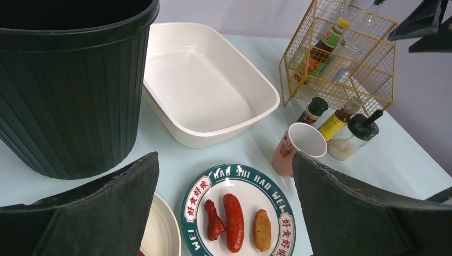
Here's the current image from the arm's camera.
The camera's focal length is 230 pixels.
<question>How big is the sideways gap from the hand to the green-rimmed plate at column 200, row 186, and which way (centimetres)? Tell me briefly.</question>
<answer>Roughly 4.7 centimeters left for the green-rimmed plate at column 200, row 186.</answer>
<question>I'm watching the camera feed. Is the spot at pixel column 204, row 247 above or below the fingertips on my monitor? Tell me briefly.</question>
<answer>In the picture, the spot at pixel column 204, row 247 is below the fingertips.</answer>
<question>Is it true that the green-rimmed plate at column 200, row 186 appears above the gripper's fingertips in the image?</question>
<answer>No.</answer>
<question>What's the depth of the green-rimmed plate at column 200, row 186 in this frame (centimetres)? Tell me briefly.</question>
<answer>It's roughly 40.4 centimeters from the lens.</answer>
